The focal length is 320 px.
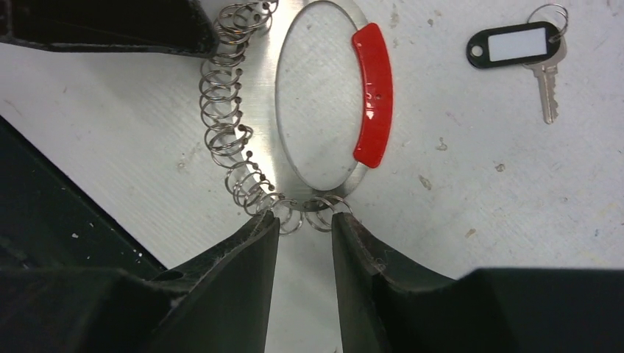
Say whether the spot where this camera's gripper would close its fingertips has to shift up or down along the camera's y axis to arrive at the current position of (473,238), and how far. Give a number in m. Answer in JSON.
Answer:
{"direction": "down", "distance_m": 0.020}

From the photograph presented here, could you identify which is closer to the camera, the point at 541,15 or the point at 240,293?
the point at 240,293

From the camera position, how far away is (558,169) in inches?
7.39

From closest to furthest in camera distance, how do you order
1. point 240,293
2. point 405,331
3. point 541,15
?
point 405,331 → point 240,293 → point 541,15

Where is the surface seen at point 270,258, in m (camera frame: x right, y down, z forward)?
(-0.017, 0.035, 0.135)

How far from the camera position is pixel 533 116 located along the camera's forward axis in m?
0.185

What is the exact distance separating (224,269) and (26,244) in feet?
0.715

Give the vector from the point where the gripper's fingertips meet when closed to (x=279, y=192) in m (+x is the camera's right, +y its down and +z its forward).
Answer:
(-0.016, -0.008, 0.050)

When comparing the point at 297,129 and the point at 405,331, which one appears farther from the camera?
the point at 297,129

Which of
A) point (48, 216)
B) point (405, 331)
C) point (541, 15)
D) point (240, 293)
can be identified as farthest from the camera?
point (48, 216)

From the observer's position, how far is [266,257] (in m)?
0.121

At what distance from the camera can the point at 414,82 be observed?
18.6cm

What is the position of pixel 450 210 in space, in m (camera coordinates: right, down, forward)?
(0.086, 0.021, 0.194)

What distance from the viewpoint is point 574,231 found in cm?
19.2

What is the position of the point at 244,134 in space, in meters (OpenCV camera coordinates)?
(-0.040, -0.025, 0.195)

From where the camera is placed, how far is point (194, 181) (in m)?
0.201

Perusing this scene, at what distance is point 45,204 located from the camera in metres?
0.208

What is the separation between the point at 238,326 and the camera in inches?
3.00

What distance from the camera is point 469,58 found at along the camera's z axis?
181 millimetres

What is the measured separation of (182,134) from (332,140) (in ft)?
0.305

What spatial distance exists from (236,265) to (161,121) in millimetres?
150

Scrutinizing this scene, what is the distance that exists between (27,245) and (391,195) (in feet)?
0.792

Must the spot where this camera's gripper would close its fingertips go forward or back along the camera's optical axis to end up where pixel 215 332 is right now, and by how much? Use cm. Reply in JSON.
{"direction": "back", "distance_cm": 8.9}

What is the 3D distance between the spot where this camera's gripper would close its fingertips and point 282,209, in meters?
0.053

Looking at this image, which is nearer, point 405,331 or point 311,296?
point 405,331

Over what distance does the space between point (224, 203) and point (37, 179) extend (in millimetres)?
125

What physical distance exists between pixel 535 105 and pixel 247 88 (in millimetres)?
169
